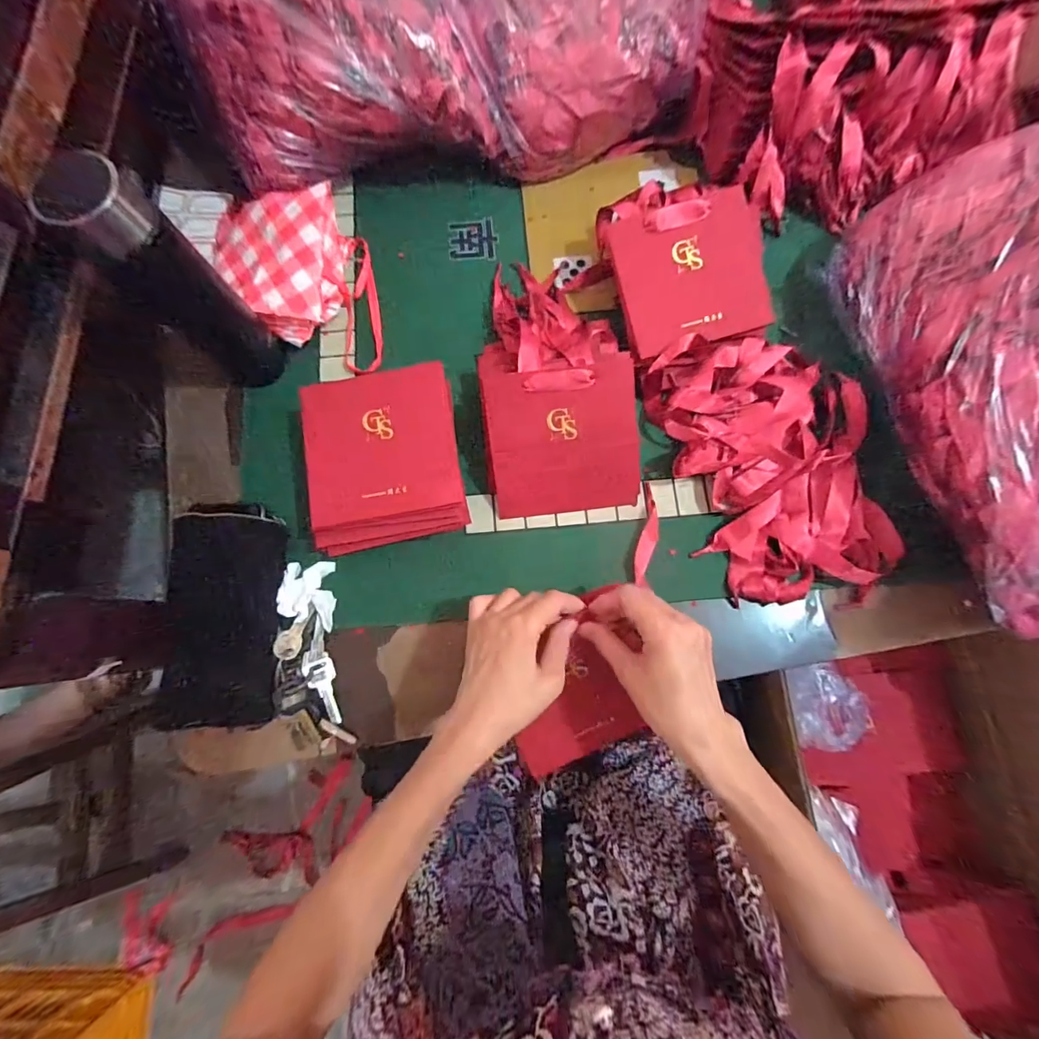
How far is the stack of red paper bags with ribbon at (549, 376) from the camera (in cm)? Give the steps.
Edges: (520, 265), (544, 515)
Actual size ≈ 25.4 cm
Apparent size = √((544 − 520)² + (515 − 265)²) = 251 px
Focal length ≈ 450 px
Distance from the camera = focal length × actual size ÷ apparent size = 450 × 25.4 ÷ 251 = 45.5 cm
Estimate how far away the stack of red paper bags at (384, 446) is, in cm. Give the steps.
Edges: (366, 373), (394, 542)
Actual size ≈ 16.4 cm
Apparent size = √((394 − 366)² + (542 − 373)²) = 171 px
Distance from the camera = focal length × actual size ÷ apparent size = 450 × 16.4 ÷ 171 = 43.2 cm
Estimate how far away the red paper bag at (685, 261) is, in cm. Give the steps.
Edges: (670, 191), (710, 340)
Actual size ≈ 15.6 cm
Apparent size = √((710 − 670)² + (340 − 191)²) = 154 px
Distance from the camera = focal length × actual size ÷ apparent size = 450 × 15.6 ÷ 154 = 45.6 cm
